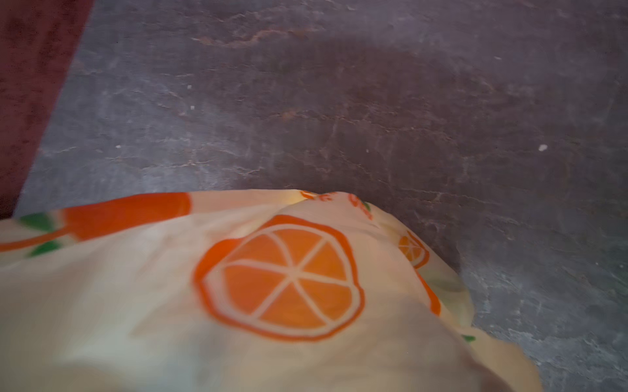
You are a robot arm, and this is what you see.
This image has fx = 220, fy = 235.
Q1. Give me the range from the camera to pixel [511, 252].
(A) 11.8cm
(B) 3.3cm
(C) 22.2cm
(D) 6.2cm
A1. C

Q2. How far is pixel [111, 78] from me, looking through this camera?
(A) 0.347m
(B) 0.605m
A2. A

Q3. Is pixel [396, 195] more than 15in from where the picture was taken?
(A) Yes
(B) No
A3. B

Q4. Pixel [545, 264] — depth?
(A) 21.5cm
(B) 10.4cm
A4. A

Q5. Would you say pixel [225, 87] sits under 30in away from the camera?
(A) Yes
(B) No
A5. A

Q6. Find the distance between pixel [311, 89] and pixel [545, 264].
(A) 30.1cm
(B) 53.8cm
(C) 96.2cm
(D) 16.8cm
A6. A

